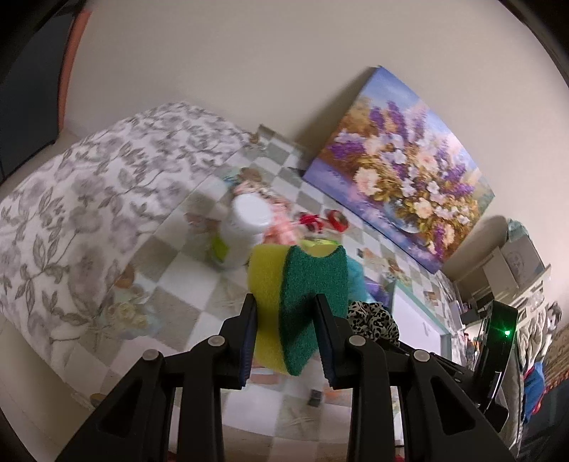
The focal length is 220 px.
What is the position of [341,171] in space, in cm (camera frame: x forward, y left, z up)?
(53.5, -15.0, 19.1)

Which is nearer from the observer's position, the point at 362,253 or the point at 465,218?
the point at 362,253

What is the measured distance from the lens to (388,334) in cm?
20.4

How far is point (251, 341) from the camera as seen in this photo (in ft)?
0.276

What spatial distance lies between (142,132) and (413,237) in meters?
0.798

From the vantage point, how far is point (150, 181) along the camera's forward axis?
31.6cm

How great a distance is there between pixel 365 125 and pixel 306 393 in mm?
580

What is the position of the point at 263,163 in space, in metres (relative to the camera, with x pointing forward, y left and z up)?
(0.516, 0.050, 0.200)

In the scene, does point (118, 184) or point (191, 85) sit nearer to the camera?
point (118, 184)

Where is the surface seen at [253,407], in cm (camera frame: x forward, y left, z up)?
(20.2, 3.5, -19.1)

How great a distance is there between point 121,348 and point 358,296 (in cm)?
29.6

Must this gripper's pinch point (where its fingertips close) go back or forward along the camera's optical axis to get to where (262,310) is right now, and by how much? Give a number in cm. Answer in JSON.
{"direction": "back", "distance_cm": 3.0}

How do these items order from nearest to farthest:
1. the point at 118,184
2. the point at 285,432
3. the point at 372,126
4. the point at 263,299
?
the point at 263,299, the point at 285,432, the point at 118,184, the point at 372,126

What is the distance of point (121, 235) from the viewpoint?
0.790 feet

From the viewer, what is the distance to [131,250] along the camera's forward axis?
0.238 meters

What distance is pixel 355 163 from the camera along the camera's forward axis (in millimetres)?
521

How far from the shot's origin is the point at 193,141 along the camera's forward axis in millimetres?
436

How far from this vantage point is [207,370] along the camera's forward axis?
0.193 ft

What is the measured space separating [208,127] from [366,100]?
41.9cm

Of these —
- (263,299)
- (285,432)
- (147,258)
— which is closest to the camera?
(263,299)

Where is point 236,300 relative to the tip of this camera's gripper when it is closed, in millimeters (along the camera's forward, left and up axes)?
(149, 63, -39)

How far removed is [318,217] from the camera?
0.445 metres

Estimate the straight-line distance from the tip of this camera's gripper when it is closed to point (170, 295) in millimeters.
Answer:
176

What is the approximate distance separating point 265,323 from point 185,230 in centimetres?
25.1

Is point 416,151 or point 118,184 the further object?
point 416,151

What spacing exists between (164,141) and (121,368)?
438 millimetres

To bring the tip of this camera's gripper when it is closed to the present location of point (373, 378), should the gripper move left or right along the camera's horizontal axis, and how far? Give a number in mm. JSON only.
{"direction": "right", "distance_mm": 28}
